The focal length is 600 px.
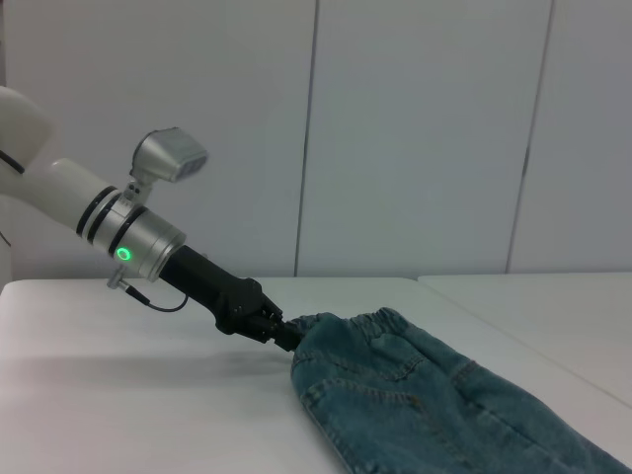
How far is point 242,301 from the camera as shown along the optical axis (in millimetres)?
535

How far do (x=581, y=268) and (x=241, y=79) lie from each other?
0.669 metres

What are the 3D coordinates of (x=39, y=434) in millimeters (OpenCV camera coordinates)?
(-210, 146, 449)

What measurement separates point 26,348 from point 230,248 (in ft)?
1.084

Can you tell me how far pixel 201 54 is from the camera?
0.759m

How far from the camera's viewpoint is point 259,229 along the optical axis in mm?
865

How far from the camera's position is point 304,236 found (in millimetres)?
886

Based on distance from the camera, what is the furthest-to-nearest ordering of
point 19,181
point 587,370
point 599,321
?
point 599,321 → point 587,370 → point 19,181

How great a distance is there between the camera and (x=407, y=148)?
0.878 meters

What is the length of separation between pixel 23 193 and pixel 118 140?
0.968 feet

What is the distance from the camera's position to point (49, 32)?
706 mm

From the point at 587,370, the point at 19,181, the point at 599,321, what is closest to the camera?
the point at 19,181

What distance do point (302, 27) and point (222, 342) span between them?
416mm

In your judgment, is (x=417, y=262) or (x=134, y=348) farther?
(x=417, y=262)

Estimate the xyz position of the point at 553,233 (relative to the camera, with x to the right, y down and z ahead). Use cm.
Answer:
(38.6, -0.8, 100.5)

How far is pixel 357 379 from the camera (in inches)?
21.11

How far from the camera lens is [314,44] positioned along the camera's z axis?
2.586 feet

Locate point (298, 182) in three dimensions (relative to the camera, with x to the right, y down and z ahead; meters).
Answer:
(-0.034, -0.080, 0.853)

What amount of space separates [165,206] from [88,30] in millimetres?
237

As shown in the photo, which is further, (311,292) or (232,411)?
(311,292)

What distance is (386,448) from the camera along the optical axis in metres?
0.442

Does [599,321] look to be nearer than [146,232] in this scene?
No

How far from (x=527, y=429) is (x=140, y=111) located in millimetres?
579
